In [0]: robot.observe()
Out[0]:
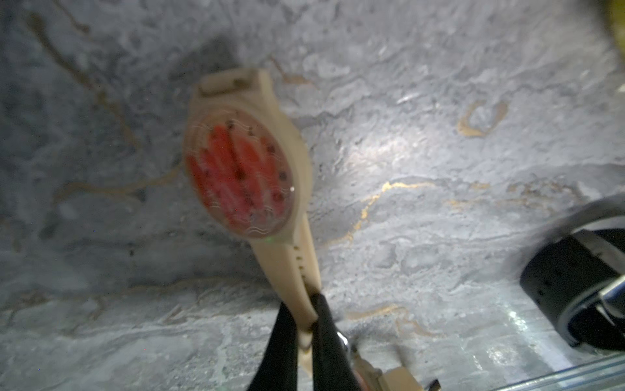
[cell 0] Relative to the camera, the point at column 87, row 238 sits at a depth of 2.5 in.
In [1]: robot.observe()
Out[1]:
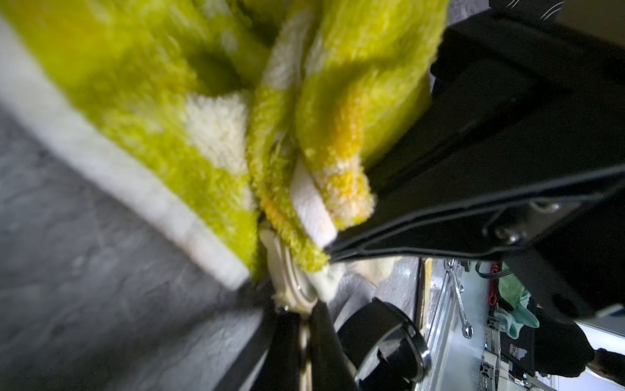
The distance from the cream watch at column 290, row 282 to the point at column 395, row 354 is 4.2 in.
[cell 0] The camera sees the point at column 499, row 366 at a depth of 6.4 in.
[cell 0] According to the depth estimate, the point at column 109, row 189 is 2.2 in from the camera.
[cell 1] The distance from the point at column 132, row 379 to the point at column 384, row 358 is 5.4 in.
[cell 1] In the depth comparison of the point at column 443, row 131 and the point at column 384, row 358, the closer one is the point at column 443, row 131.
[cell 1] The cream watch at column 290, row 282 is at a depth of 2.9 in.
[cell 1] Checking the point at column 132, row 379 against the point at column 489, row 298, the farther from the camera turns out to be the point at column 489, row 298.
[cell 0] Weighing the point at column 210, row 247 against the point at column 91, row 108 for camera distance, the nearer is the point at column 91, row 108.
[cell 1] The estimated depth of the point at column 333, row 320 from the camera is 4.7 in.
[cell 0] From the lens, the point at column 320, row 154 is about 2.3 in away.
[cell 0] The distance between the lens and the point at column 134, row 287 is 3.0 in.
